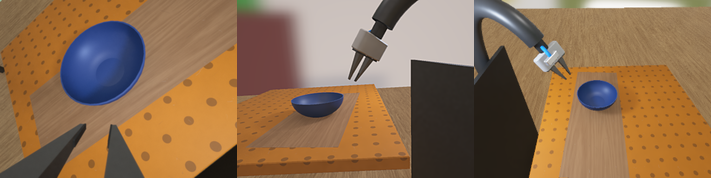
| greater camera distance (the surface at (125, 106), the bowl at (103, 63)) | the bowl at (103, 63) |
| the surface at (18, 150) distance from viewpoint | 133.1 cm |
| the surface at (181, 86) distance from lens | 23.1 cm |
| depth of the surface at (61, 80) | 25.5 cm |
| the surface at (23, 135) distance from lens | 32.9 cm |
